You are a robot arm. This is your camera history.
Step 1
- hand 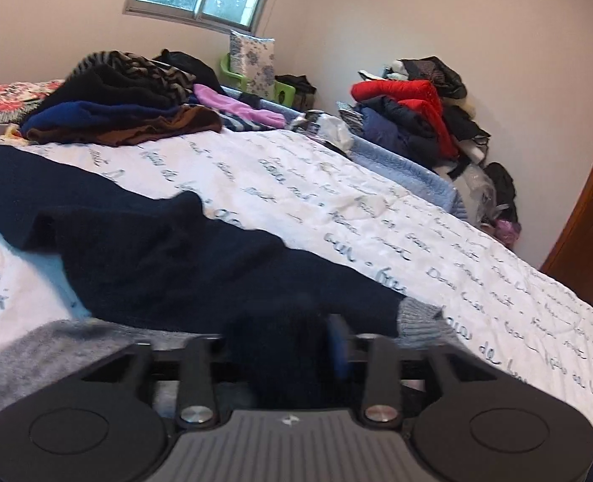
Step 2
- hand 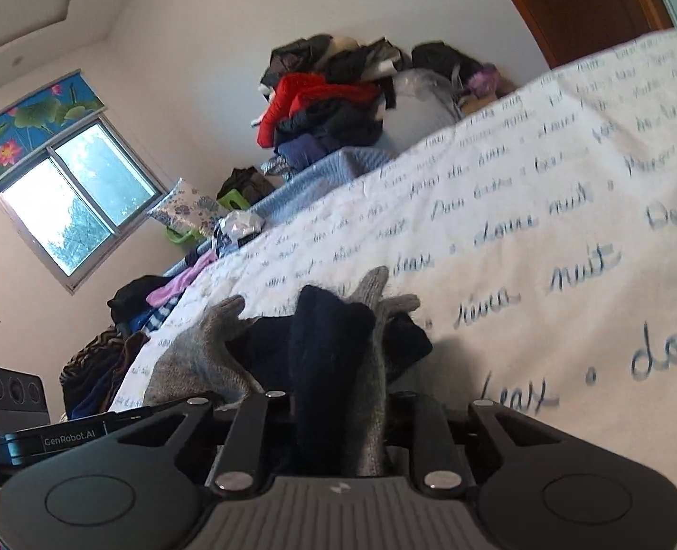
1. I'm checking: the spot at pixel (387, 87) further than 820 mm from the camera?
Yes.
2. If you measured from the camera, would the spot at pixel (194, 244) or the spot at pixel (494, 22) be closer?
The spot at pixel (494, 22).
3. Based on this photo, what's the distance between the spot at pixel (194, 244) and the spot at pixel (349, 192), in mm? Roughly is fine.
Around 2067 mm.
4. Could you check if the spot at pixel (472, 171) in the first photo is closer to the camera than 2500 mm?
Yes.
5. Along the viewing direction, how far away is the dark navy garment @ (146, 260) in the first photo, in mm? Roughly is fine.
Around 163 mm.
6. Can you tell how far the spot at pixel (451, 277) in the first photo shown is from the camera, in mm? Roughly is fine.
Around 310 mm.
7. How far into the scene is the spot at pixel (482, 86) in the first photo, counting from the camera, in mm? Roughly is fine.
Around 1773 mm.
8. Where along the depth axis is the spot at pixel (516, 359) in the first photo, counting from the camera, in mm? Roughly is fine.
Around 216 mm.
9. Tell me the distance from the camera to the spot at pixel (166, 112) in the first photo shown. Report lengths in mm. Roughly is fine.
Around 433 mm.
